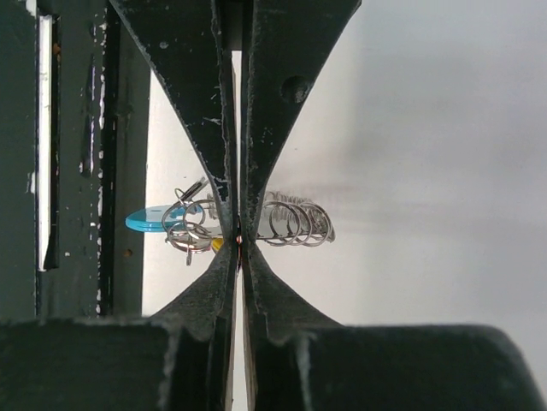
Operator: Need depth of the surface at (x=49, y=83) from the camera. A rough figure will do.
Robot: 31 centimeters
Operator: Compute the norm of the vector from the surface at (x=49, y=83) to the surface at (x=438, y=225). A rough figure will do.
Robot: 38 centimeters
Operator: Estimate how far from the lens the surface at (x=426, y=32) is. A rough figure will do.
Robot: 33 centimeters
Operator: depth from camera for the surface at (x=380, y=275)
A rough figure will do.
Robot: 36 centimeters
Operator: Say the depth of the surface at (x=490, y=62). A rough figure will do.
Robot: 34 centimeters
